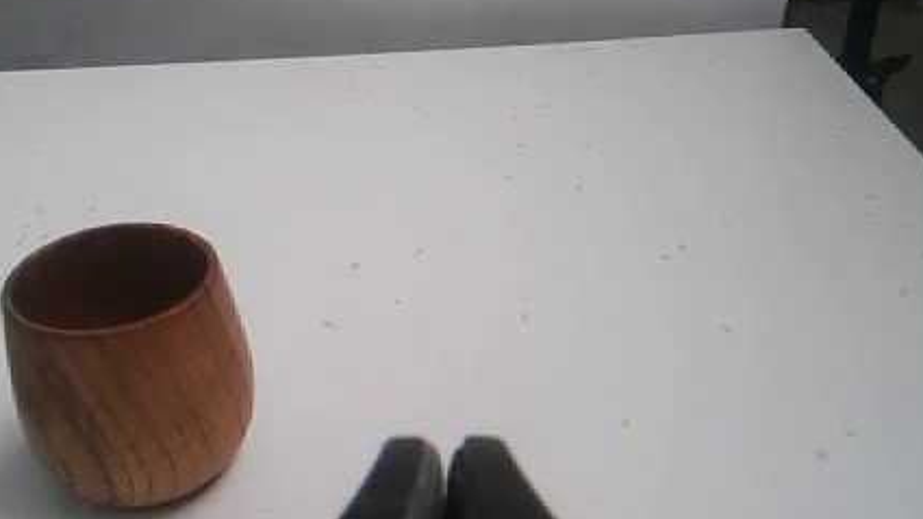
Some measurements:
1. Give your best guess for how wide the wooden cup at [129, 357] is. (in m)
Approximately 0.072 m
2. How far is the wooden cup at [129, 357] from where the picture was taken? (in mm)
Approximately 317 mm
